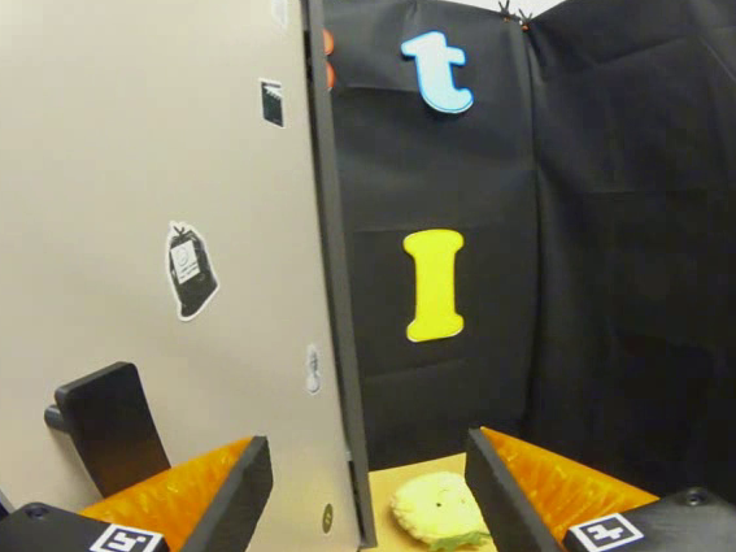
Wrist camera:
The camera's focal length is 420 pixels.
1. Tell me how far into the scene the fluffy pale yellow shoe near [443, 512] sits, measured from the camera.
It's roughly 66.0 cm from the lens.
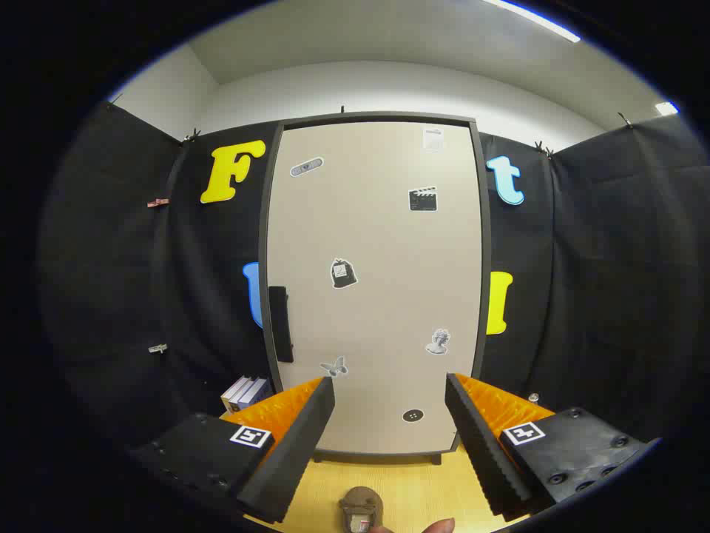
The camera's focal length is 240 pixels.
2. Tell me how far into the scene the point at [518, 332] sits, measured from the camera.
It's roughly 92.5 cm from the lens.
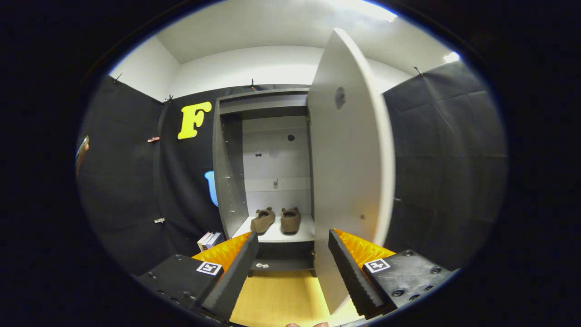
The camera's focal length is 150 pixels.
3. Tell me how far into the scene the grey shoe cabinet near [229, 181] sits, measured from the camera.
It's roughly 58.8 cm from the lens.
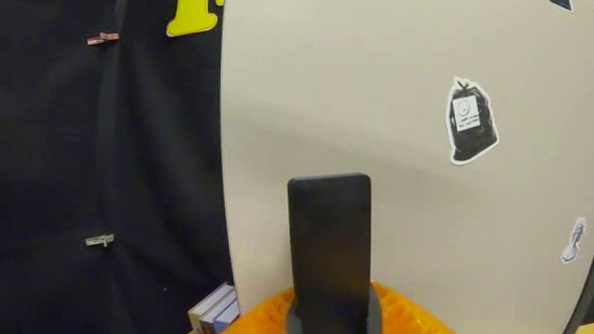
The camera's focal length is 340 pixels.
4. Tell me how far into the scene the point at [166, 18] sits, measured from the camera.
It's roughly 80.9 cm from the lens.
